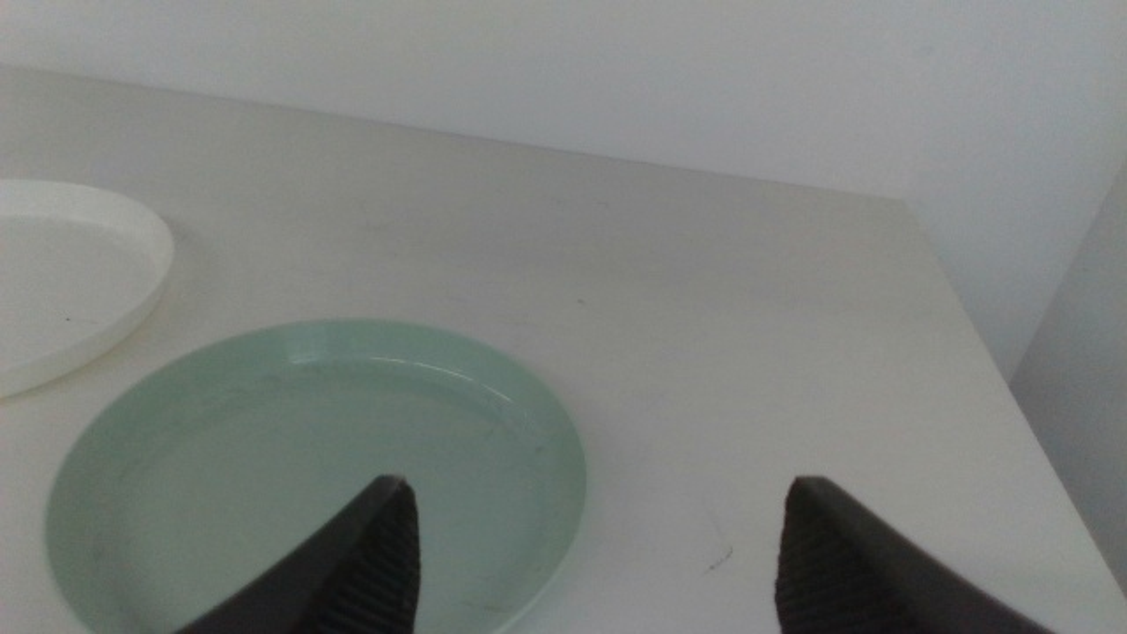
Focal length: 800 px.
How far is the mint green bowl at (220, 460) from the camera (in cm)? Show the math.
Actual size ~ 19.2 cm
Edge pixels: (59, 475), (584, 478)
Size in pixels = sqrt((584 - 59)**2 + (478 - 475)**2) = 525 px
Depth = focal length * actual size / size in pixels = 800 * 19.2 / 525 = 29.3 cm
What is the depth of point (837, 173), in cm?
62.5
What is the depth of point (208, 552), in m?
0.281
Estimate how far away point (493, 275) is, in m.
0.464
